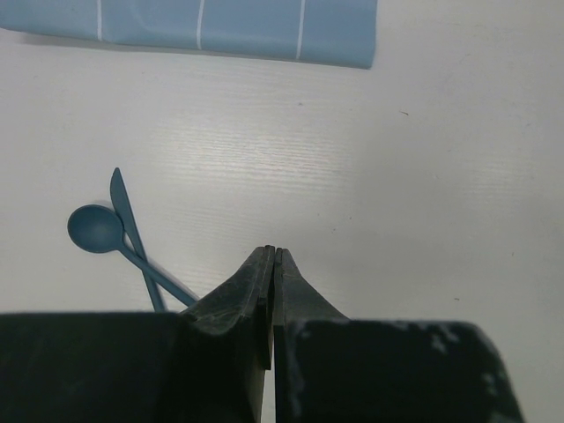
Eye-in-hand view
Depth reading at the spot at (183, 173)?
30.3 centimetres
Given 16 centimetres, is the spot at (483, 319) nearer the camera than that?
No
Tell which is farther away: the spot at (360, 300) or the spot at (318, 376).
The spot at (360, 300)
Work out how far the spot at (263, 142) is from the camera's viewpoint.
30.0 centimetres
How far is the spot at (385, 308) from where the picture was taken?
30.3 centimetres
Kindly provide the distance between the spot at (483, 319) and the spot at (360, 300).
11.0 centimetres
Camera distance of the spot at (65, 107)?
30.2 centimetres
